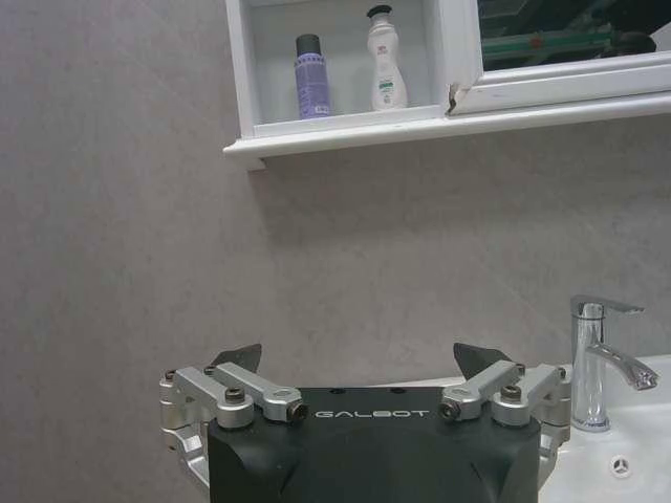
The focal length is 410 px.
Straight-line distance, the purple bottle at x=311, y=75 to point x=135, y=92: 0.298m.
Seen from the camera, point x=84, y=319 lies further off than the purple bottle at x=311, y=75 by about 0.113m.
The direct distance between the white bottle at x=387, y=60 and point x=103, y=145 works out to 0.461m.
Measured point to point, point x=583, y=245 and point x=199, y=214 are 0.615m apart.
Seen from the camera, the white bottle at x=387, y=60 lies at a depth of 0.558m.
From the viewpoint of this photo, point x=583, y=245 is 0.653m away.
